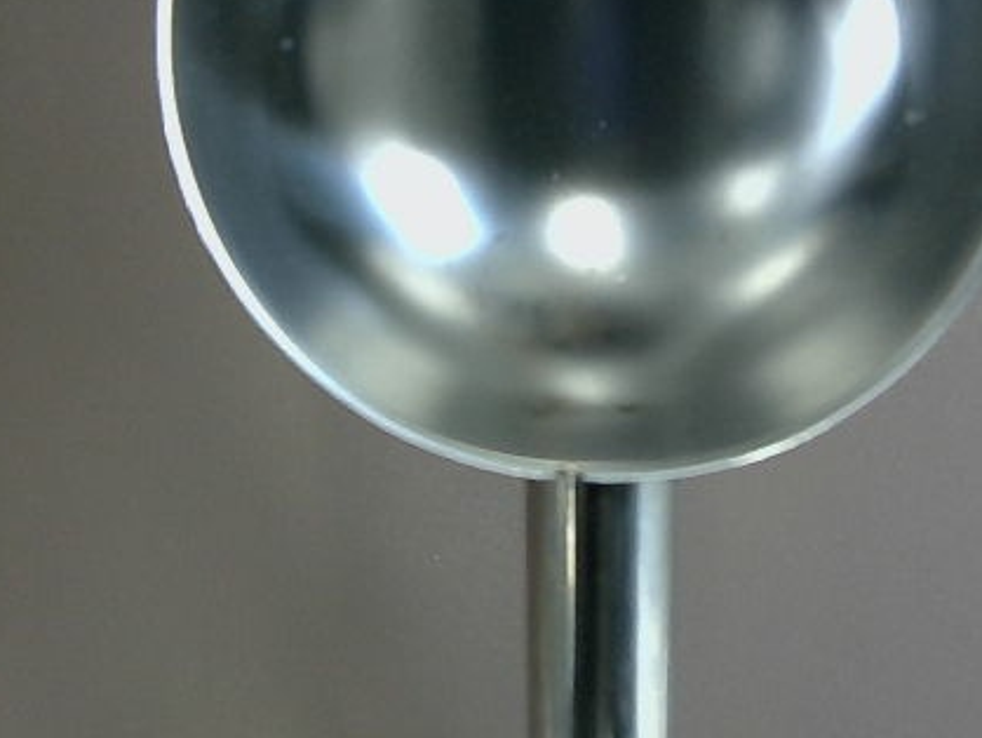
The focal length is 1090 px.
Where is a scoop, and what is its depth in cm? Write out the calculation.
Position in the image: (604, 52)
Endpoints: (233, 286), (971, 286)
Apparent size = 971 − 233 = 738 px
Physical size ≈ 9.0 cm
Depth = focal length × physical size / apparent size = 1090 × 9.0 / 738 = 13.3 cm
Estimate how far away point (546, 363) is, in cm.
13.3
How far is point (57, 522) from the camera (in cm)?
27.6
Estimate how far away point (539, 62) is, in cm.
13.5
